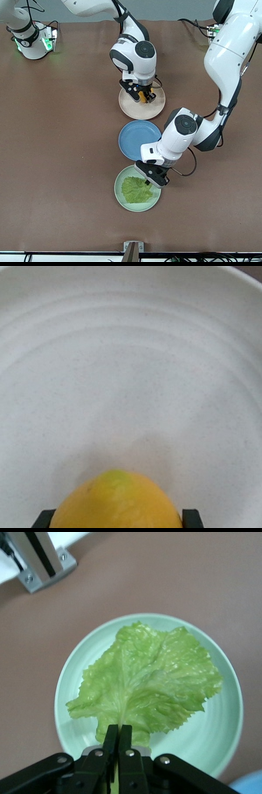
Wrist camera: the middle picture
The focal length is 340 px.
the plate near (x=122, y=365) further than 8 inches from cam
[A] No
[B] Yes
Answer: [A] No
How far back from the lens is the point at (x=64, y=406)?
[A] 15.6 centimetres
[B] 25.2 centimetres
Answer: [A] 15.6 centimetres
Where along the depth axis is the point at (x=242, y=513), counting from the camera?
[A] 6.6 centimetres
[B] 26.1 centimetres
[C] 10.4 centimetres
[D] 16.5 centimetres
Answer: [D] 16.5 centimetres
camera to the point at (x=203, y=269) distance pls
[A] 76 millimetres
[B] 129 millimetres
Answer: [B] 129 millimetres
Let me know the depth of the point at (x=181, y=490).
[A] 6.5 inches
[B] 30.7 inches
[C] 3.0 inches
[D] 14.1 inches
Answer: [A] 6.5 inches
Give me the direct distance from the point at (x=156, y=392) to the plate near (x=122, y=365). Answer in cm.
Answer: 2.0 centimetres
